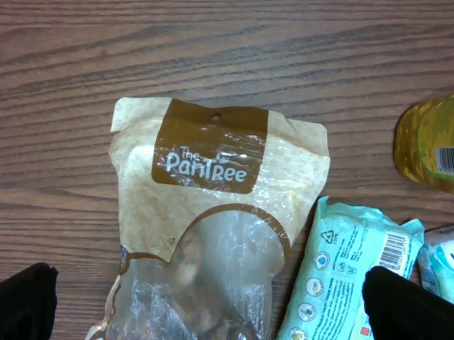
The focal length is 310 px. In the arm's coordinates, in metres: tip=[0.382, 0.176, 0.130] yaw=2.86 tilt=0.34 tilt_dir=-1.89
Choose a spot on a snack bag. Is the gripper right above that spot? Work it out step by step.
Snack bag: at (221, 168)
Where the gripper would land: (216, 205)
Offset right in the image ≈ 0.003 m
Offset up in the image ≈ 0.026 m
Image right, in the arm's axes = (cos(yaw), sin(yaw)) = (cos(2.86), sin(2.86)) = (-0.961, 0.278)
Image up, in the arm's axes = (-sin(yaw), cos(yaw)) = (-0.278, -0.961)
Move = offset right × image right + offset up × image up = 0.003 × (-0.961, 0.278) + 0.026 × (-0.278, -0.961) = (-0.010, -0.024) m
Target = tip + move = (0.382, 0.176) + (-0.010, -0.024) = (0.372, 0.152) m
Length of the move = √((-0.010)² + (-0.024)²) = 0.026 m
Lined up (within 0.02 m)? 0.026 ≥ 0.02, so no
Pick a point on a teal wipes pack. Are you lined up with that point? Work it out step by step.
Teal wipes pack: at (357, 241)
Where the gripper would land: (216, 205)
Offset right in the image ≈ 0.098 m
Offset up in the image ≈ -0.026 m
Image right, in the arm's axes = (cos(yaw), sin(yaw)) = (cos(2.86), sin(2.86)) = (-0.961, 0.278)
Image up, in the arm's axes = (-sin(yaw), cos(yaw)) = (-0.278, -0.961)
Move = offset right × image right + offset up × image up = 0.098 × (-0.961, 0.278) + (-0.026) × (-0.278, -0.961) = (-0.087, 0.052) m
Target = tip + move = (0.382, 0.176) + (-0.087, 0.052) = (0.295, 0.228) m
Length of the move = √((-0.087)² + 0.052²) = 0.101 m
Lined up (within 0.02 m)? 0.101 ≥ 0.02, so no
